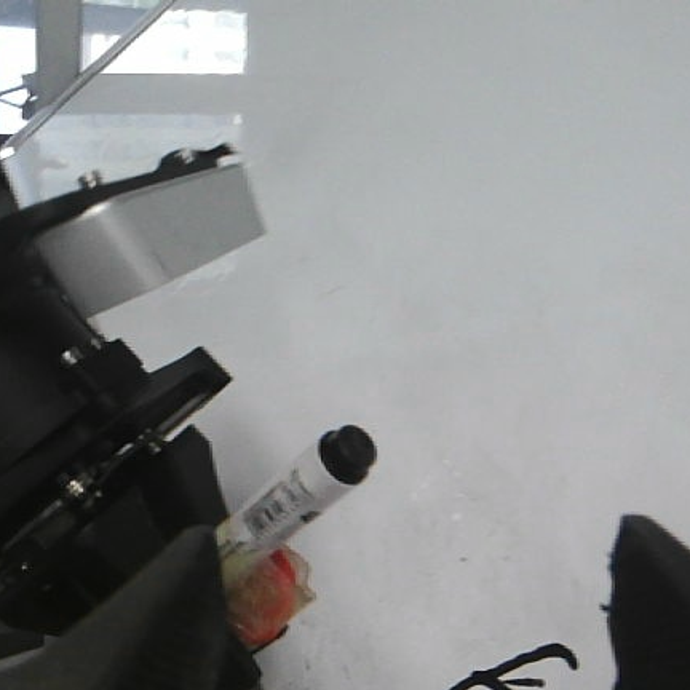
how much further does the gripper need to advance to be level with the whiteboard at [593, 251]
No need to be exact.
Approximately 244 mm
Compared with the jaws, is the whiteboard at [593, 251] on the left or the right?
Right
